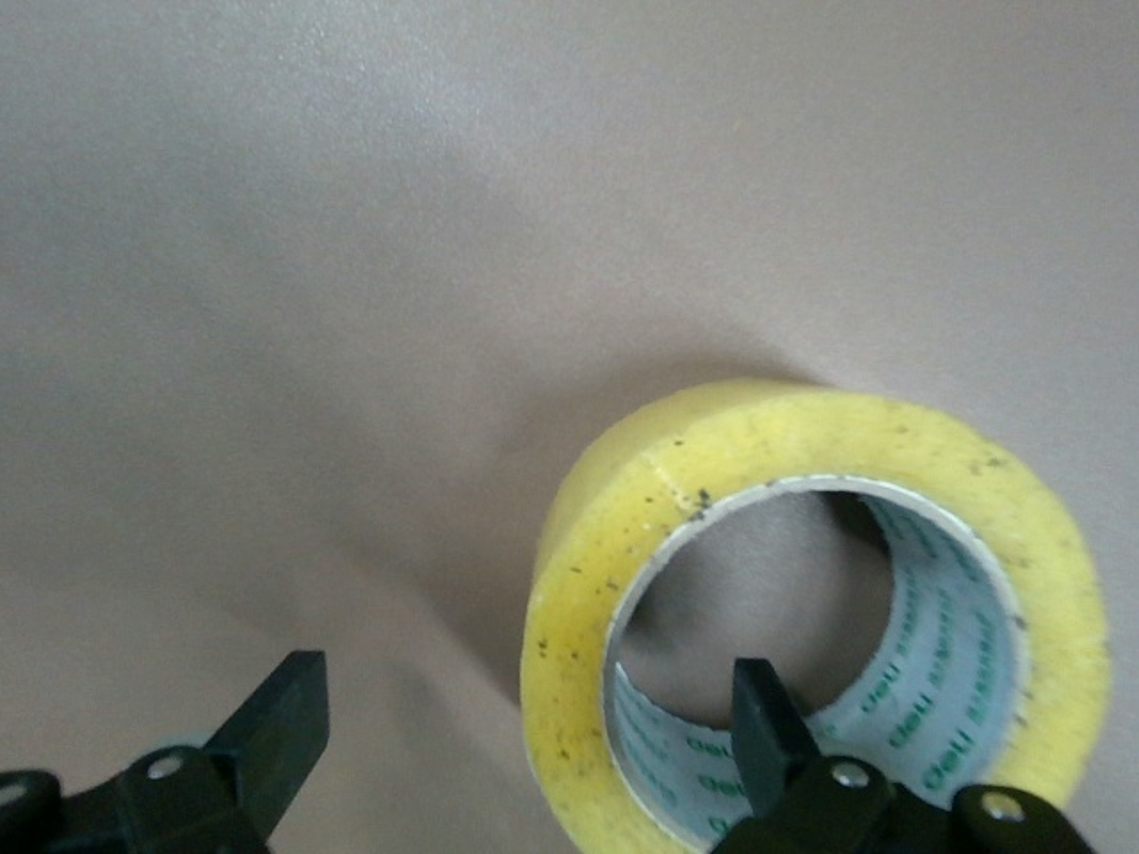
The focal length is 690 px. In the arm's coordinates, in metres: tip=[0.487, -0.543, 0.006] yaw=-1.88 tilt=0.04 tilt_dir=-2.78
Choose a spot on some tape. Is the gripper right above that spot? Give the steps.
Tape: at (983, 685)
Going straight down, the gripper lands at: (532, 682)
Error right in the picture ≈ 0.089 m
Error up in the picture ≈ 0.016 m
Picture right, in the arm's axes = (cos(yaw), sin(yaw)) = (cos(-1.88), sin(-1.88)) = (-0.304, -0.953)
Picture up, in the arm's axes = (-sin(yaw), cos(yaw)) = (0.953, -0.304)
Move = error right * picture right + error up * picture up = 0.089 * (-0.304, -0.953) + 0.016 * (0.953, -0.304) = (-0.012, -0.090) m
New position = tip + move = (0.487, -0.543) + (-0.012, -0.090) = (0.475, -0.633) m
Length of the move = sqrt((-0.012)^2 + (-0.090)^2) = 0.091 m
Lined up (within 0.02 m)? 0.091 >= 0.02, so no
